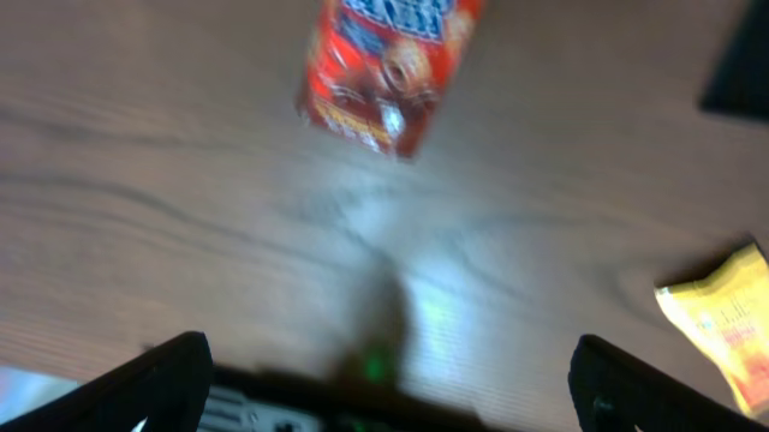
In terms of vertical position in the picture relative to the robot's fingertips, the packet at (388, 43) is further up.
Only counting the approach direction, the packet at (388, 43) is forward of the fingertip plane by 13.9 cm.
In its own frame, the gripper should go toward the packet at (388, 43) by 0.1 cm to the right and 6.4 cm up.
